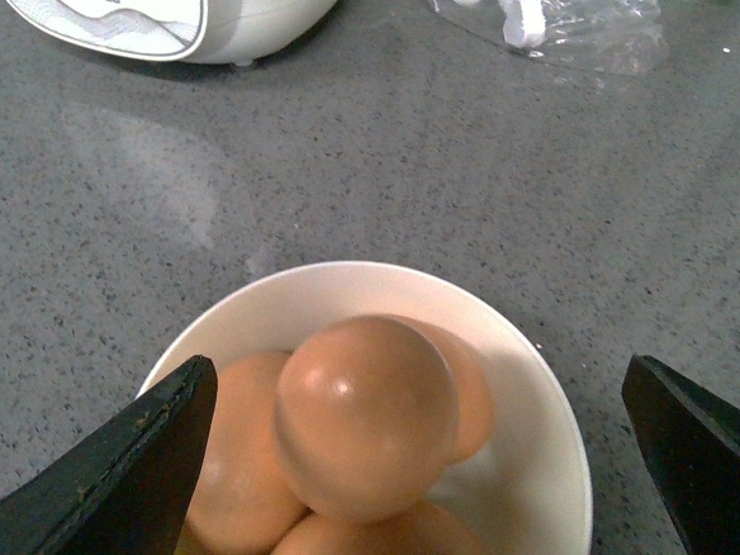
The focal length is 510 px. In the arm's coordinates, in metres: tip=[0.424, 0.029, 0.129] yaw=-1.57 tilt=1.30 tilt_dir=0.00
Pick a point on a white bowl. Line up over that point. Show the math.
White bowl: pixel (523, 492)
Going straight down, the gripper lands at: (408, 370)
Gap right in the image ≈ 0.037 m
Gap up in the image ≈ -0.004 m
Image right, in the arm's axes = (cos(yaw), sin(yaw)) = (cos(-1.57), sin(-1.57)) = (0.001, -1.000)
Image up, in the arm's axes = (-sin(yaw), cos(yaw)) = (1.000, 0.001)
Move = gap right * image right + gap up * image up = 0.037 * (0.001, -1.000) + (-0.004) * (1.000, 0.001) = (-0.004, -0.037) m
Goal = tip + move = (0.424, 0.029) + (-0.004, -0.037) = (0.420, -0.008) m
Length of the move = sqrt((-0.004)^2 + (-0.037)^2) = 0.037 m
Already lined up (within 0.02 m)? 0.037 >= 0.02, so no
